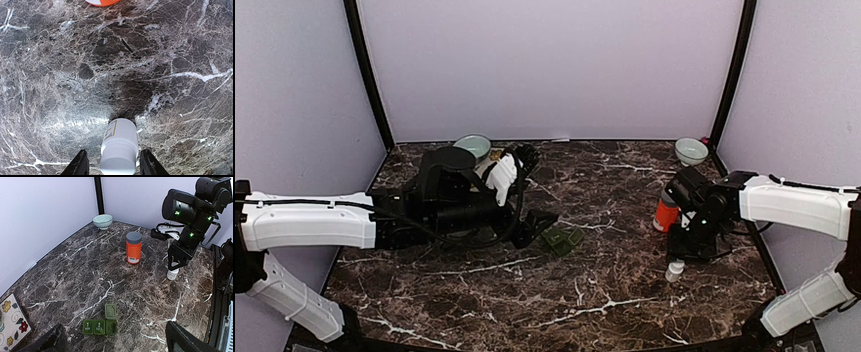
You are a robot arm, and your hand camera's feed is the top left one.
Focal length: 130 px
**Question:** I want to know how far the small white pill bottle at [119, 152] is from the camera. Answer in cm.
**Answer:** About 8.9 cm.

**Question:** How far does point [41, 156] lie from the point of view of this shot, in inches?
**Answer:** 6.7 in, roughly.

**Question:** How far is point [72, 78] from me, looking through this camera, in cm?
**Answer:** Close to 13.5 cm.

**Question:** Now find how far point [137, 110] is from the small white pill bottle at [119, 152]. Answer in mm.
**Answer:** Just about 58 mm.

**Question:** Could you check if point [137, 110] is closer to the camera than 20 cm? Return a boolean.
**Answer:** true

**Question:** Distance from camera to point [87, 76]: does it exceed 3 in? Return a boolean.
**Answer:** true

